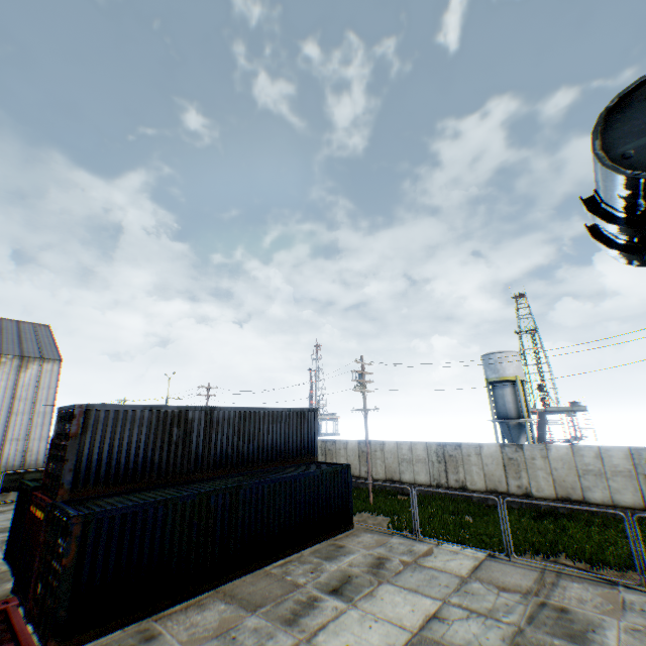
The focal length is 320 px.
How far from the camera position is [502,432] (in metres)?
36.9

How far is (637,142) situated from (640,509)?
2209 cm

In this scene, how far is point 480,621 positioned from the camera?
867 centimetres

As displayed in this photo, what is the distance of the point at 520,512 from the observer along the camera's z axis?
1786cm

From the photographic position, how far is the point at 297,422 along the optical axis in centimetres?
1847

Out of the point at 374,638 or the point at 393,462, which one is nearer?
the point at 374,638

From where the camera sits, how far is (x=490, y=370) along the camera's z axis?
3788 cm

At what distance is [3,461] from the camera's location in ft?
83.5

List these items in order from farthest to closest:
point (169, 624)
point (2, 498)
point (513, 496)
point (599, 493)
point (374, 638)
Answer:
point (2, 498)
point (513, 496)
point (599, 493)
point (169, 624)
point (374, 638)

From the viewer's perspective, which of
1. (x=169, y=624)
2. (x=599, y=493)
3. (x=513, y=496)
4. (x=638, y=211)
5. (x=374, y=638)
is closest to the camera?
(x=638, y=211)

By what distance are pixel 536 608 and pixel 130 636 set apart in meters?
11.1

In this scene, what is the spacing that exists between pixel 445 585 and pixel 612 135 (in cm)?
1305

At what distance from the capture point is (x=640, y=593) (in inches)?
388

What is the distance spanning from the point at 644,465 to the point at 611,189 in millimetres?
21364

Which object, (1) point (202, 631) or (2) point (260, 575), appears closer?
(1) point (202, 631)

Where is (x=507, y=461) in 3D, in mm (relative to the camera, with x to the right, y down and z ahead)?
(11478, 8647, 20125)

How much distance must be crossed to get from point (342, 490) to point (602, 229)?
1642cm

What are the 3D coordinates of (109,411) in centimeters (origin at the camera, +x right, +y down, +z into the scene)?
(-776, 321, 1174)

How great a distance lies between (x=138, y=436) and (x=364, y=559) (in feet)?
32.8

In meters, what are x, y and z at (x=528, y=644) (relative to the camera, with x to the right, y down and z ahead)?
(4.93, 7.71, 7.75)

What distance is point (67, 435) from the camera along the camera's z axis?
1134 cm

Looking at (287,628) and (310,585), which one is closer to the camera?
(287,628)

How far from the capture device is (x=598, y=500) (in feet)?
56.1
